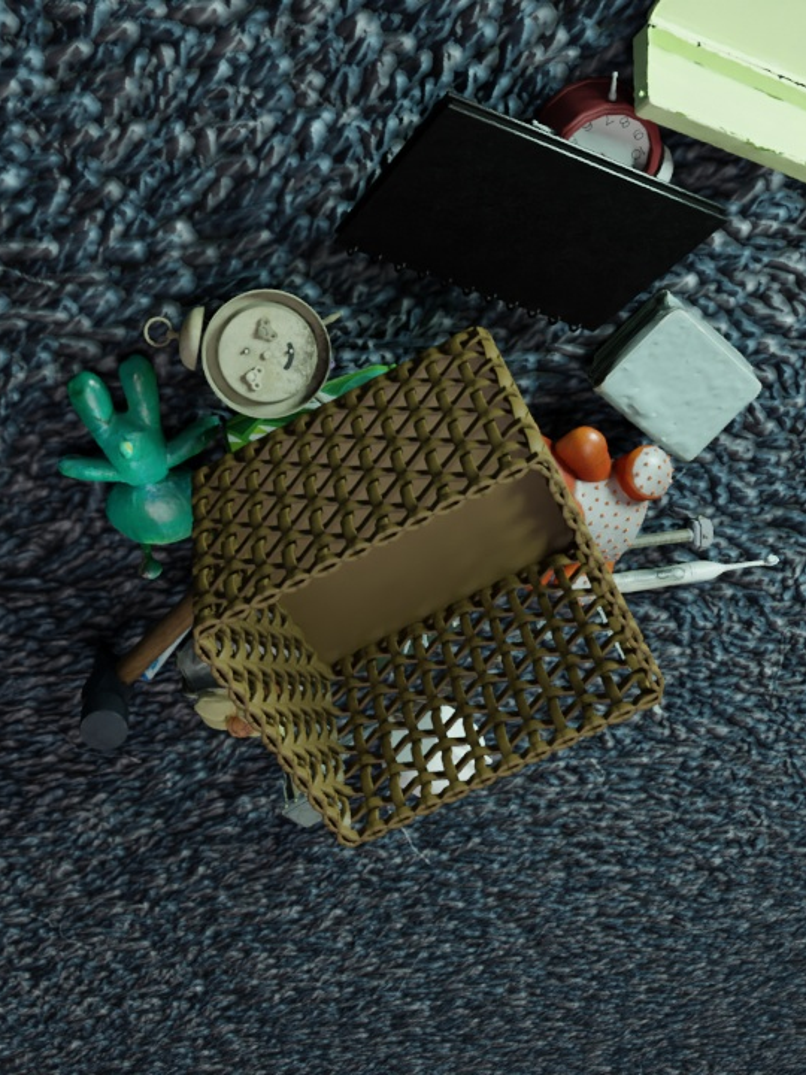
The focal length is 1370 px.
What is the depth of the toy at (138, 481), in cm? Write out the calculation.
Endpoints: (133, 355), (152, 578)
Actual size: about 17.5 cm
Apparent size = sqrt((152 - 133)^2 + (578 - 355)^2) = 224 px
Depth = focal length * actual size / apparent size = 1370 * 17.5 / 224 = 107.0 cm
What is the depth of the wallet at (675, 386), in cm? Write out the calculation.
Endpoints: (621, 324), (722, 428)
Actual size: about 12.0 cm
Apparent size = sqrt((722 - 621)^2 + (428 - 324)^2) = 145 px
Depth = focal length * actual size / apparent size = 1370 * 12.0 / 145 = 113.4 cm
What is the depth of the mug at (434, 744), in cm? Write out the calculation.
Endpoints: (397, 783), (482, 739)
Actual size: about 9.7 cm
Apparent size = sqrt((482 - 397)^2 + (783 - 739)^2) = 96 px
Depth = focal length * actual size / apparent size = 1370 * 9.7 / 96 = 138.4 cm
